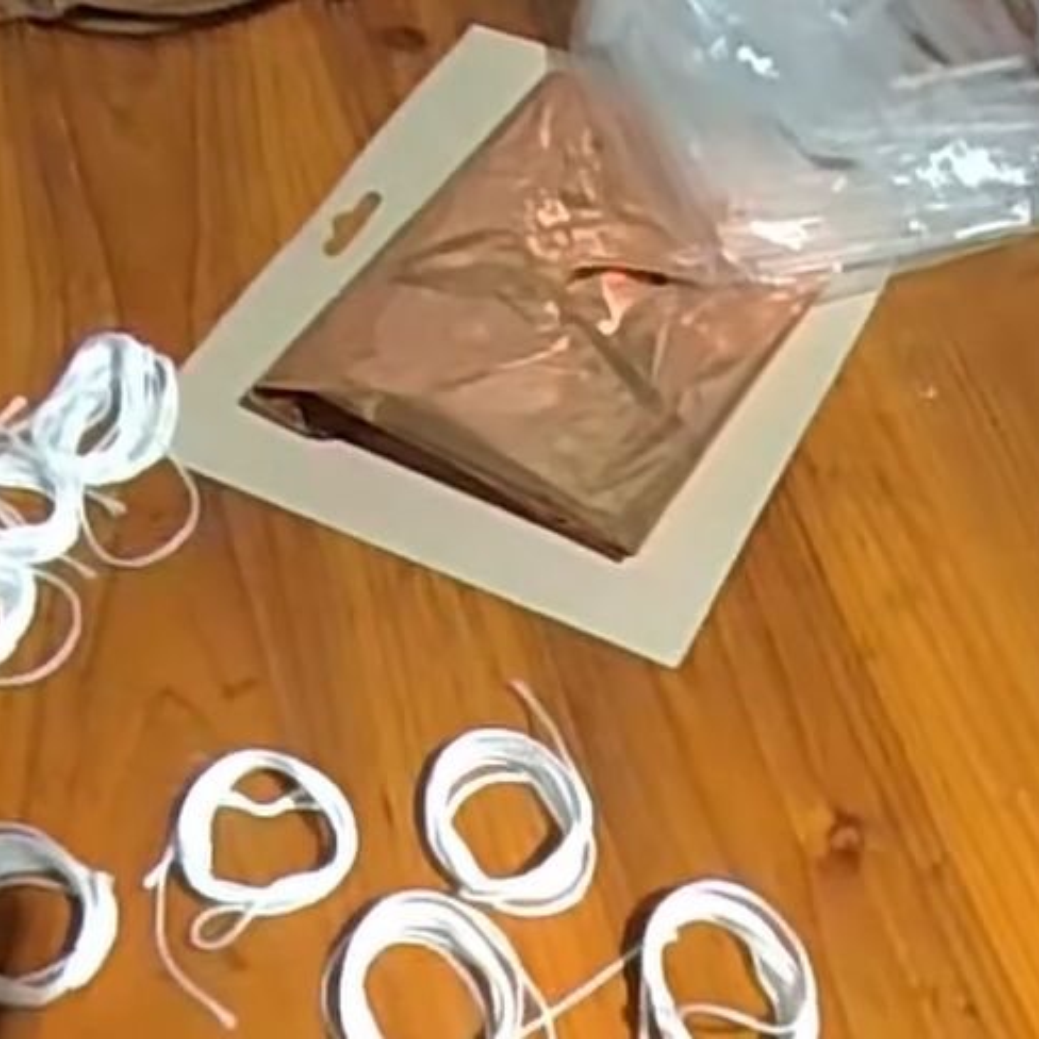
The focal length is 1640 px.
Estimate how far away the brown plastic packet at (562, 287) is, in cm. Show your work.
Edges: (609, 93), (288, 429)
True size: about 12.9 cm
Apparent size = sqrt((609 - 288)^2 + (429 - 93)^2) = 465 px
Depth = focal length * true size / apparent size = 1640 * 12.9 / 465 = 45.5 cm
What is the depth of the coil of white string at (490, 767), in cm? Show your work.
Edges: (513, 681), (513, 915)
True size: about 5.2 cm
Apparent size = 915 - 681 = 234 px
Depth = focal length * true size / apparent size = 1640 * 5.2 / 234 = 36.4 cm
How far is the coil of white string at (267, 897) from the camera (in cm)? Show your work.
Edges: (315, 767), (164, 967)
True size: about 5.5 cm
Apparent size = sqrt((315 - 164)^2 + (967 - 767)^2) = 251 px
Depth = focal length * true size / apparent size = 1640 * 5.5 / 251 = 35.9 cm
